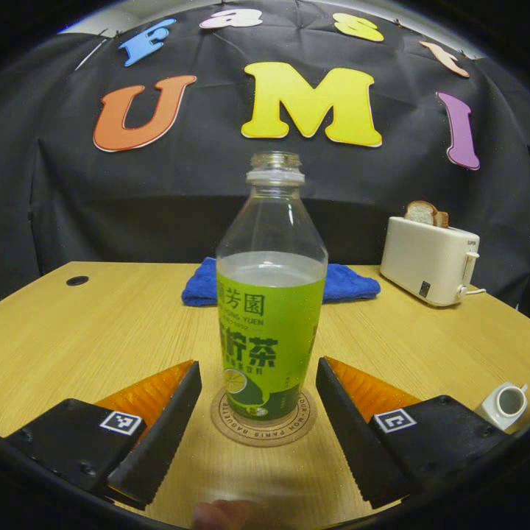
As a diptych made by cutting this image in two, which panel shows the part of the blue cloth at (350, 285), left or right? right
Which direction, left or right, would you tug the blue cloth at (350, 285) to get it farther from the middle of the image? right
